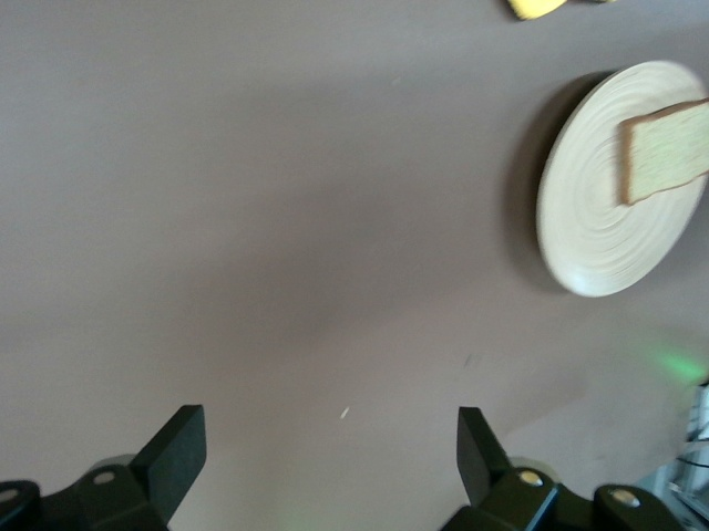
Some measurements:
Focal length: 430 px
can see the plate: Yes
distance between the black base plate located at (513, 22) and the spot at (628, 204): Not in this picture
